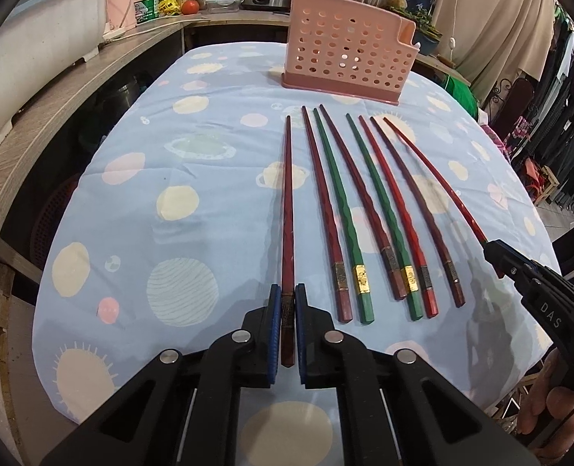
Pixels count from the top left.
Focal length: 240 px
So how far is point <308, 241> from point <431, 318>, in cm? Estimated: 11.0 centimetres.
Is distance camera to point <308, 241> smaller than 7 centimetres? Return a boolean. false
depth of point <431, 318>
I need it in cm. Looks like 14.2 centimetres.
